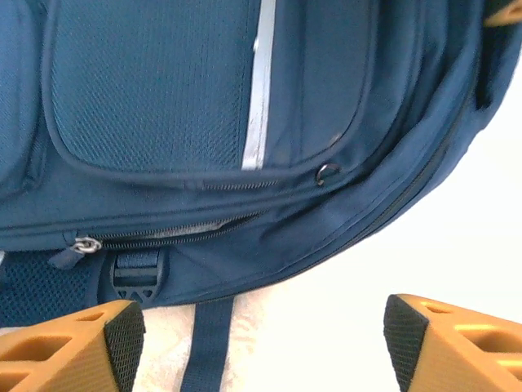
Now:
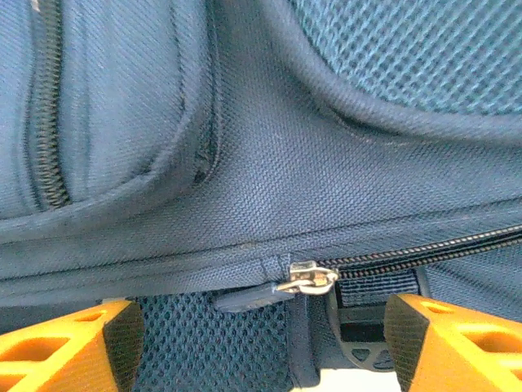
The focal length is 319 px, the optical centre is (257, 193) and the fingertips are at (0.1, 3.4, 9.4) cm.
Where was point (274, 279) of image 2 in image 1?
[70, 244]
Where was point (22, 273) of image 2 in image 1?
out of view
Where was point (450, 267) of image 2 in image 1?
[179, 250]
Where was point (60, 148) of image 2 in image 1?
out of view
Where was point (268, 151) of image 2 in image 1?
[65, 179]
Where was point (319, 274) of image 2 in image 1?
[87, 241]
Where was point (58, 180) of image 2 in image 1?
out of view
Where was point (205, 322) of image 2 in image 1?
[46, 274]
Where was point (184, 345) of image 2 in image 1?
[31, 287]
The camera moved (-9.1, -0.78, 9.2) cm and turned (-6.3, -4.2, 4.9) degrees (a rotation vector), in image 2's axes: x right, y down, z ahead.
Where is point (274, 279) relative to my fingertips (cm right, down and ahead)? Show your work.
Same point in image 1: (70, 244)
Lens distortion: small
With the camera's turn undone = (70, 244) rotated by (6.3, 4.2, -4.9) degrees = (106, 221)
Shift in x = 106 - 274 = -168 px
Pixels from centre = 106 - 257 = -151 px
Depth = (focal length · move right - pixels from centre · move ahead) / shift = (319 · (-9.1) - (-151) · 9.2) / (-168) = (-2902.9 - (-1389.2)) / (-168) = -1513.7 / (-168) = 9.0 cm
Right of the camera = (x - centre x) · depth / focal length = (274 - 257) · 9.0 / 319 = 0.5 cm
Down from the camera = (y - centre y) · depth / focal length = (279 - 193) · 9.0 / 319 = 2.4 cm
Offset = (right, down, depth) - fingertips = (0.5, 2.4, 9.0) - (0.1, 3.4, 9.4) = (0.4, -1.0, -0.4) cm
Would closing now pinch that exact spot? maybe
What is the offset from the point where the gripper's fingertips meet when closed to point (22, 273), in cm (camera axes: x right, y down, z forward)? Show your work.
Same point in image 1: out of view, so can't triangulate
Estimated depth ≈ 9.1 cm
Right of the camera = (x - centre x) · depth / focal length = (22 - 257) · 9.1 / 319 = -6.7 cm
Down from the camera = (y - centre y) · depth / focal length = (273 - 193) · 9.1 / 319 = 2.3 cm
Offset = (right, down, depth) - fingertips = (-6.7, 2.3, 9.1) - (0.1, 3.4, 9.4) = (-6.8, -1.1, -0.3) cm
Would closing now pinch that exact spot? no
